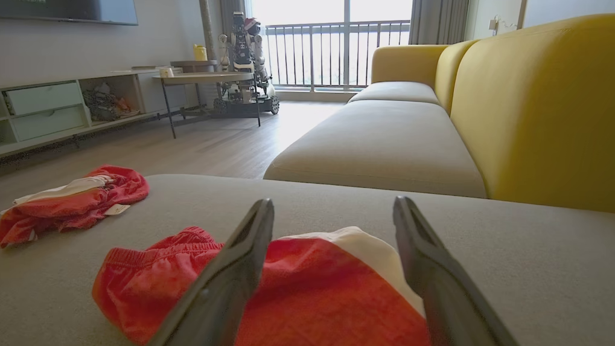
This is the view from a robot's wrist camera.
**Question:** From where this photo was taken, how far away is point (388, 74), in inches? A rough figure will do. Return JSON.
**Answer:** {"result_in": 113}

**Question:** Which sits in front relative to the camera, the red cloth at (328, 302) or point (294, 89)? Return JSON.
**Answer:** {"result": "red cloth at (328, 302)"}

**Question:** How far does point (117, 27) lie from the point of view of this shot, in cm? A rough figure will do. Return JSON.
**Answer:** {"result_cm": 273}

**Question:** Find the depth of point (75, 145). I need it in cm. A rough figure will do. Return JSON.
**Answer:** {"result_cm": 238}

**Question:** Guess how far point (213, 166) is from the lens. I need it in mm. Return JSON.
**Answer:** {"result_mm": 1825}

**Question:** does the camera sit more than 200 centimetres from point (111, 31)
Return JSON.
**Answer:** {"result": true}

